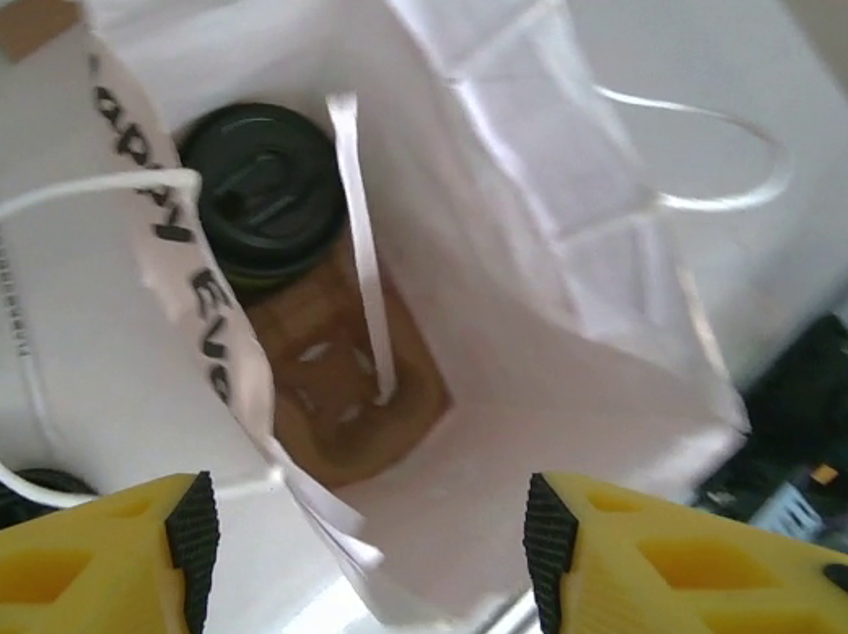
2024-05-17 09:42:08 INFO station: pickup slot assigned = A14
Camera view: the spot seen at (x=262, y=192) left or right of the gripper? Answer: Left
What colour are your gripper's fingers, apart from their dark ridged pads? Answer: Yellow
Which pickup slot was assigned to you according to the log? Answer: A14
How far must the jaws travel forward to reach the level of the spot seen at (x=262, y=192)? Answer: Approximately 21.7 centimeters
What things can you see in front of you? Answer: I can see a white paper bag with handles and black writing, a cup with a black lid, a brown cardboard piece, a white strip, and some dark items at the edges.
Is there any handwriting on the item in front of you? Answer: Yes, there is.
